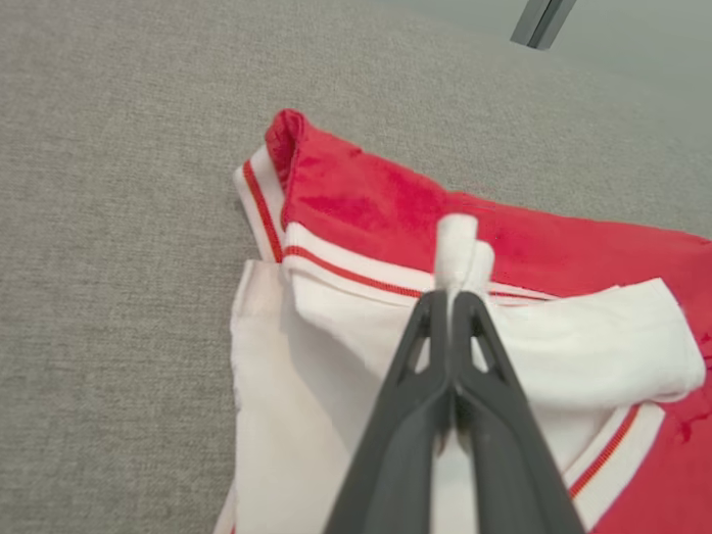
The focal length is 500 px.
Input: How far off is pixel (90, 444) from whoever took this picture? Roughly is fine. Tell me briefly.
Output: Estimated at 0.15 metres.
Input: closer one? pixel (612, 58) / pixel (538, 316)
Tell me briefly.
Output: Pixel (538, 316).
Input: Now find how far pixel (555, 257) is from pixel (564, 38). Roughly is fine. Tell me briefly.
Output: I'd say 0.61 metres.
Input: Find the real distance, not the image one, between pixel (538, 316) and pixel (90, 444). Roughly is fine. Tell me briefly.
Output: Around 0.13 metres, point to point.
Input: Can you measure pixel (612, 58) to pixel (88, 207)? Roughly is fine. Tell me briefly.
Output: Approximately 0.74 metres.
